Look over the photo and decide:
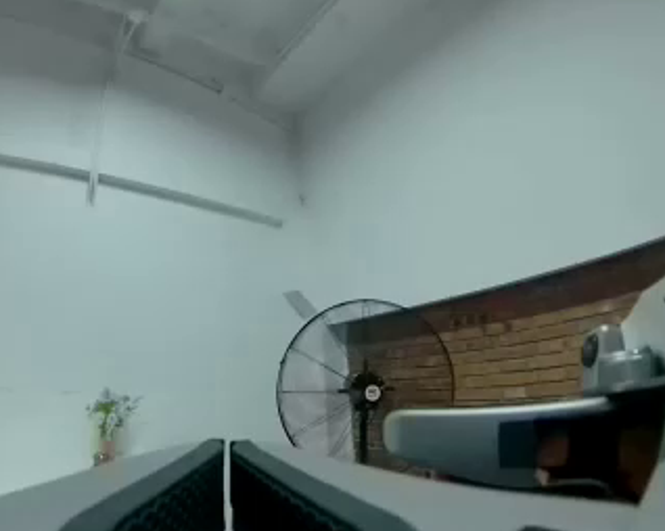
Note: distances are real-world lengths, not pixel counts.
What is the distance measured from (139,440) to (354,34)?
2.845 metres

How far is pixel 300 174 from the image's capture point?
246.1 cm

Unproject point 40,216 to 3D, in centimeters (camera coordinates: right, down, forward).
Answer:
(-136.0, -27.4, 107.8)

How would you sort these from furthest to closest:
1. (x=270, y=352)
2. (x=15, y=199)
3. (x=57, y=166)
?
1. (x=270, y=352)
2. (x=57, y=166)
3. (x=15, y=199)

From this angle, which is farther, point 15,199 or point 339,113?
point 339,113

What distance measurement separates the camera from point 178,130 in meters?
1.781

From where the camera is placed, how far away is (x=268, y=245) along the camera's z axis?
2.096 metres

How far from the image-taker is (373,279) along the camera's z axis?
6.159ft

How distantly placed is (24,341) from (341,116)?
2.420 metres

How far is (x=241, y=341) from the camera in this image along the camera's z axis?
1721 mm

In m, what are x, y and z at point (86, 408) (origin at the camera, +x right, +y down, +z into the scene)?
(-1.030, 0.642, 1.006)

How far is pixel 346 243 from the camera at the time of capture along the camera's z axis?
2048mm

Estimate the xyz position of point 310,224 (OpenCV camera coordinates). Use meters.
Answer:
(-0.149, -0.291, 2.281)

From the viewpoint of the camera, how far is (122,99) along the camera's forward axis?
1.540 meters

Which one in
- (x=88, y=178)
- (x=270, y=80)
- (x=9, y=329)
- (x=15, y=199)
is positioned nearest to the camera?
(x=9, y=329)

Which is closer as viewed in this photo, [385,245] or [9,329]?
[9,329]

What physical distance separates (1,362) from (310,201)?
2.123 meters

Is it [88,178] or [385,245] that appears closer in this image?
[88,178]

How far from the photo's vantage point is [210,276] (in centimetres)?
169.4

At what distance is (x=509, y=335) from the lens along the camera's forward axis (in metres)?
1.523

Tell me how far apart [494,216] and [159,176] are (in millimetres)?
1743

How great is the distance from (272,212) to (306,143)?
28.27 inches

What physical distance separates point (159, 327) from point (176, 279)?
0.287m
